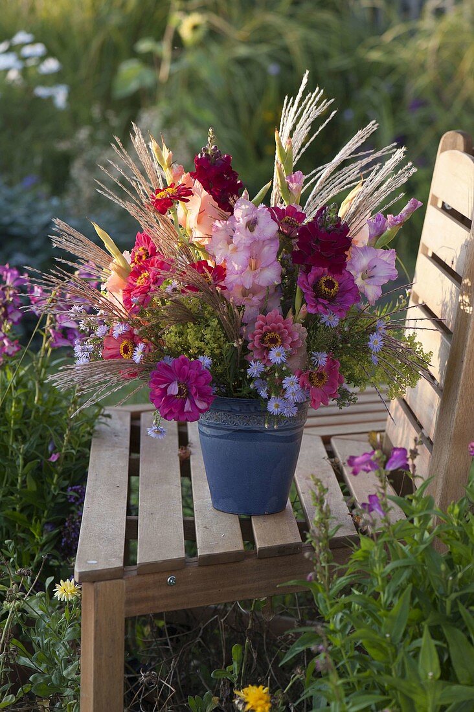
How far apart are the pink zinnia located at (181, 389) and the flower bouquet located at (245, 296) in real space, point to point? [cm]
15.5 cm
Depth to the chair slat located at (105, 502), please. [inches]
73.7 in
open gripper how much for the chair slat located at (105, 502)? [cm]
6.0 cm
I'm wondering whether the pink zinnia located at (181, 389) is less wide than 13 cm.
yes
